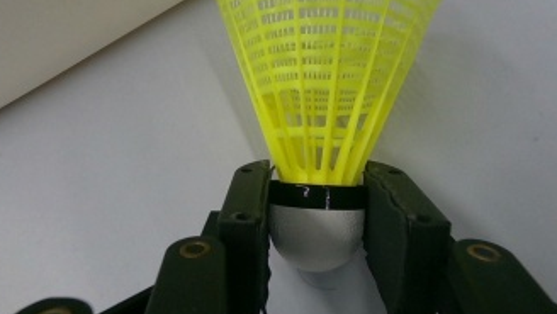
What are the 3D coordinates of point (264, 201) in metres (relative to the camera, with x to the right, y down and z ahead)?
(-0.003, 0.010, 0.080)

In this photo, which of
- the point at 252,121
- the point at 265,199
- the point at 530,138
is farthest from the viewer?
the point at 252,121

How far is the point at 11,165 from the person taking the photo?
153mm

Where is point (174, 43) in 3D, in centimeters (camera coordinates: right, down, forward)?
(-4.3, -4.7, 15.4)

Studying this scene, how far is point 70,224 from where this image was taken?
13.8 centimetres

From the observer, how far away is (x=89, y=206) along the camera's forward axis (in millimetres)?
138

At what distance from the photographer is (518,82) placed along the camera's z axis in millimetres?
117

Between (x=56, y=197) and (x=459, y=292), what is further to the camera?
(x=56, y=197)

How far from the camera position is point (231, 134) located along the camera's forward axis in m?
0.13

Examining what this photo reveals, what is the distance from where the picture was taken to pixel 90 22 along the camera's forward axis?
0.13 meters

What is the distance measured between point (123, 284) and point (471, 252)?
10.9 centimetres

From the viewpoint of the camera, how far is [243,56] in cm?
9.0

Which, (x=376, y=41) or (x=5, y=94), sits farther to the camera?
(x=5, y=94)

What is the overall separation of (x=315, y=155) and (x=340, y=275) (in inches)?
1.70

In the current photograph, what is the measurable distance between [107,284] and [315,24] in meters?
0.11

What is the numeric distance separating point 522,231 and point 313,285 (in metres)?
0.06

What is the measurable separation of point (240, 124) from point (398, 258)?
80mm

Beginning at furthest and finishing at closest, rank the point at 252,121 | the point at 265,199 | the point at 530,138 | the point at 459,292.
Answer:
the point at 252,121 → the point at 530,138 → the point at 265,199 → the point at 459,292

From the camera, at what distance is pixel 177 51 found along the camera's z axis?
0.15 meters

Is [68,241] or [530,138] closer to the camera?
[530,138]

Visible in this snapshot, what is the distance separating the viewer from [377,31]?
8.1 cm

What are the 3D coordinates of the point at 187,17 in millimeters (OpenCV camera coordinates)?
(-38, -59, 156)
